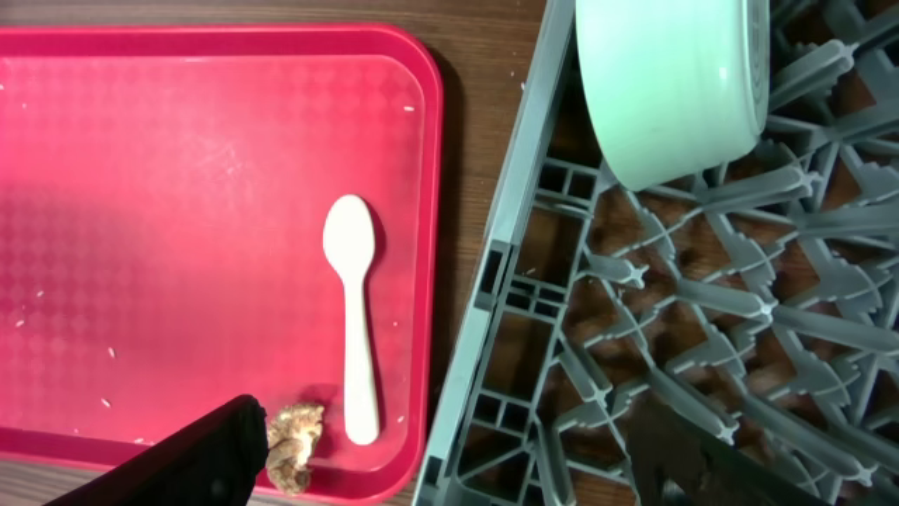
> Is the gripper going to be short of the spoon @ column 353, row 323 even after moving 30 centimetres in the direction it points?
No
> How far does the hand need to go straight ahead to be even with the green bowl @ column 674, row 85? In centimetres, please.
9.3 centimetres
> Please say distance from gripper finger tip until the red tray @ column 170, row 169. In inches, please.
11.8 inches
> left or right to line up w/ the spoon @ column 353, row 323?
Left
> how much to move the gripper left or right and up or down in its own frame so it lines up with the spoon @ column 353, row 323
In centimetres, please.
6.0 centimetres left / 9.2 centimetres down
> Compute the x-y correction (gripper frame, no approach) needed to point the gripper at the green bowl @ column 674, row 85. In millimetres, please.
78 millimetres right / 59 millimetres up
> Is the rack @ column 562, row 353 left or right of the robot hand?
Right
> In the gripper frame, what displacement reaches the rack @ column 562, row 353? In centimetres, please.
6.8 centimetres right / 9.6 centimetres down / 14.9 centimetres forward
